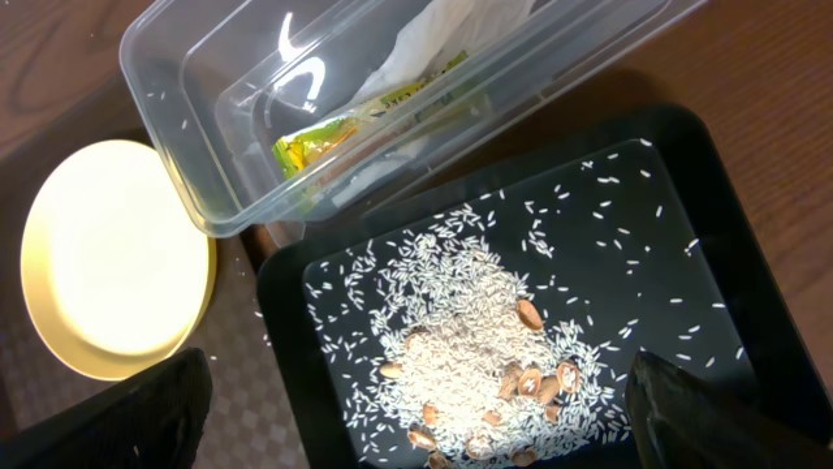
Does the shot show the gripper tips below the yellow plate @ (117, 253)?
yes
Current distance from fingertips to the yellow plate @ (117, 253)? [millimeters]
349 mm
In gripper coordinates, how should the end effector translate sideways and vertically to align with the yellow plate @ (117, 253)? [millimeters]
left by 244 mm / down by 88 mm
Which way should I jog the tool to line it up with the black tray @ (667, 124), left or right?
right
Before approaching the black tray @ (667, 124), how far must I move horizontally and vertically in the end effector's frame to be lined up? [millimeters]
right by 135 mm / up by 31 mm
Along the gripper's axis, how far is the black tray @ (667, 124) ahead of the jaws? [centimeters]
15.7 cm
